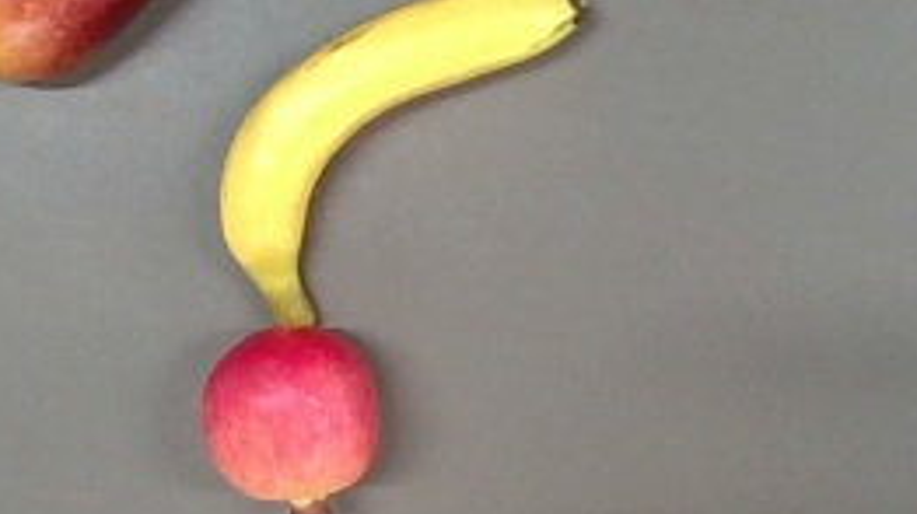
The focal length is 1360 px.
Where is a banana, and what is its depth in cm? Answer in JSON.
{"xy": [449, 40], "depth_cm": 56.7}
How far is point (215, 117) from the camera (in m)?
0.610
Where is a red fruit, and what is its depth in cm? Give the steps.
Position in the image: (295, 424)
Opposite edges: (248, 495), (336, 332)
Span in pixels = √((336 - 248)² + (495 - 332)²) = 185 px
Physical span ≈ 8.0 cm
Distance from the camera = focal length × physical span / span in pixels = 1360 × 8.0 / 185 = 58.8 cm
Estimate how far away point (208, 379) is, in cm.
59.0
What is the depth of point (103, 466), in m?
0.645
